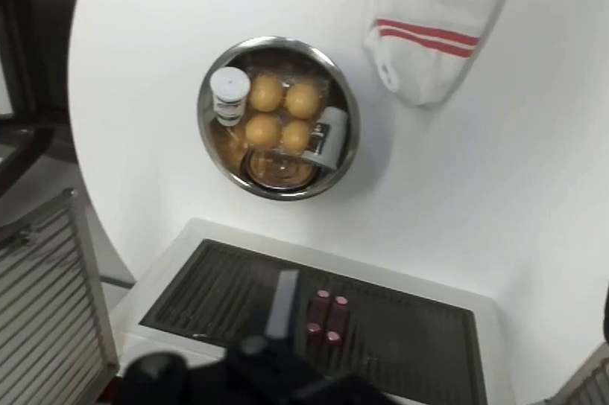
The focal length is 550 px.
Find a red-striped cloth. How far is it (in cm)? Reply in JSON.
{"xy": [427, 69], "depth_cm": 64.2}
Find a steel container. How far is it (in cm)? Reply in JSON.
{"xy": [354, 123], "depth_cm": 67.0}
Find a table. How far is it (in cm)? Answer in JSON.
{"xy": [580, 114], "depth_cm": 66.1}
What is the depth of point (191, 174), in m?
0.783
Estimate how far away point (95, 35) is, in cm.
71.8
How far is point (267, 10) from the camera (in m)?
0.667
